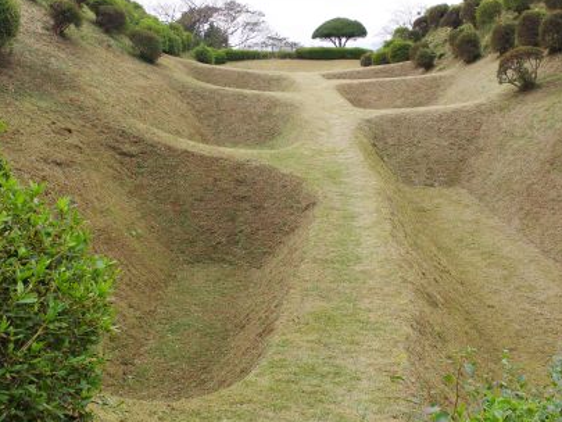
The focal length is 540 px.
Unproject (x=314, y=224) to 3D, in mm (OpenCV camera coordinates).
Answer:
(605, 231, 9651)

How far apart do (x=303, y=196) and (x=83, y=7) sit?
16.6 metres

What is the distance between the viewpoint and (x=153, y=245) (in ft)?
35.6

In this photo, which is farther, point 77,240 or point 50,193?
point 50,193

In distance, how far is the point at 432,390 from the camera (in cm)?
577

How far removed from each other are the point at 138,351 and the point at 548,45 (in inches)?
626

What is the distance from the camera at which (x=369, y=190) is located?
36.2ft

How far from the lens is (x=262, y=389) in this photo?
5.67 metres

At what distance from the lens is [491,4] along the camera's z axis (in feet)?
79.9

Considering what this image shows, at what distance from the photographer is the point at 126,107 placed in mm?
14849

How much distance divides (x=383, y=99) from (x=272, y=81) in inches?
222

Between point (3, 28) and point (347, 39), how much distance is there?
52.3 metres

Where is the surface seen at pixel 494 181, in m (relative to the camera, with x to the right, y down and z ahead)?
(5.49, -0.77, 13.43)

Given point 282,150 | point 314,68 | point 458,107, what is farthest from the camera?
point 314,68

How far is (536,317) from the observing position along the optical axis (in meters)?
8.72

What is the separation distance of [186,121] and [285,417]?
13.8 meters

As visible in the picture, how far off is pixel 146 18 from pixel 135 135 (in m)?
15.6

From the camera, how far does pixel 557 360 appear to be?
2887 mm

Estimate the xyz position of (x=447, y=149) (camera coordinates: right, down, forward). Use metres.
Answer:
(4.89, -1.81, 15.41)

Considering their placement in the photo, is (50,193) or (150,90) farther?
(150,90)

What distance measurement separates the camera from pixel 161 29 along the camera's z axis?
25943 millimetres

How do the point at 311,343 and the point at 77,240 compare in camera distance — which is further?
the point at 311,343

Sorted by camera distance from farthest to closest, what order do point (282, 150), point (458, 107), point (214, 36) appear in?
point (214, 36) > point (458, 107) > point (282, 150)
